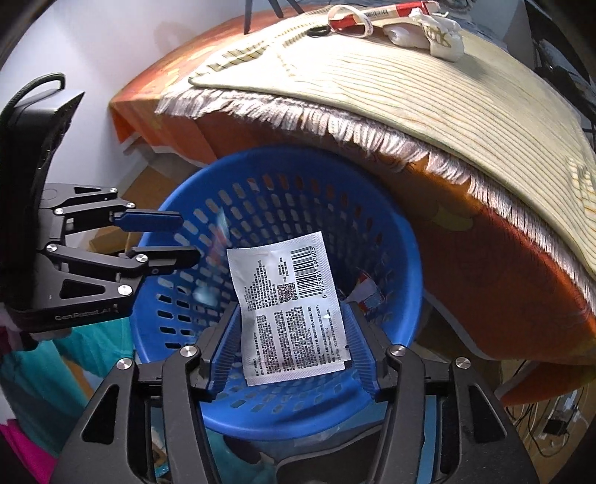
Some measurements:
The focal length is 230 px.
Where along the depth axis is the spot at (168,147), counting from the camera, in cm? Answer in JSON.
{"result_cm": 43.7}
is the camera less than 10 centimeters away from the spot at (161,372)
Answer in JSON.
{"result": true}
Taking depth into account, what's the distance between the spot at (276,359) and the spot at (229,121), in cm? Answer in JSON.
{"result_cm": 20.1}
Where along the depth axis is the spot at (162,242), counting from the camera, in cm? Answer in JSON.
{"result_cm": 21.0}
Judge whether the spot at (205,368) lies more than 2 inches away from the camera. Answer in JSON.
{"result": true}
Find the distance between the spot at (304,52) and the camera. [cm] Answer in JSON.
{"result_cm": 17.9}
